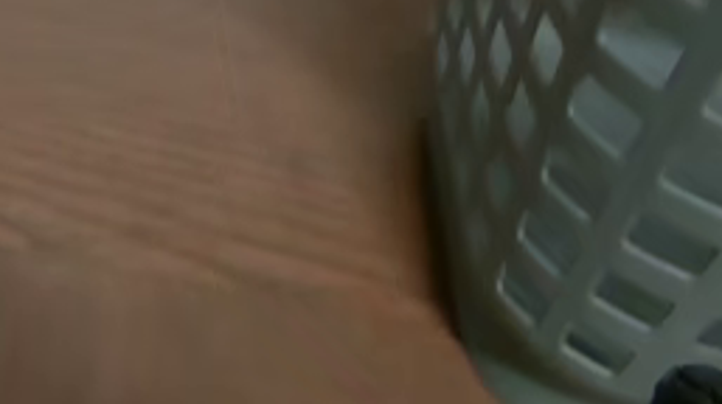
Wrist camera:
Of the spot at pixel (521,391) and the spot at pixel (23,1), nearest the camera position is the spot at pixel (521,391).
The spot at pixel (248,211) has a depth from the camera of 13.9 inches.
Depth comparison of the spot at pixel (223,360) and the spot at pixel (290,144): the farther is the spot at pixel (290,144).
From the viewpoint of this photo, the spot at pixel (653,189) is 9.6 inches away.
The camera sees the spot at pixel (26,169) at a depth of 13.0 inches.
